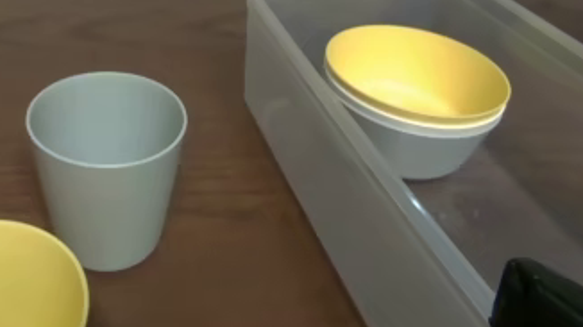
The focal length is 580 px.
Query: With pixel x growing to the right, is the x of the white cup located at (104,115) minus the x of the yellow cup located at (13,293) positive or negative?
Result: positive
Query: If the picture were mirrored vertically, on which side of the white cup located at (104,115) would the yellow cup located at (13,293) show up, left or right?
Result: left
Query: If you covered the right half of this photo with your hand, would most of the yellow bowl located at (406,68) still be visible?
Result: no
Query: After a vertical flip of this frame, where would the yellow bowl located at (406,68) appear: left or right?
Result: right
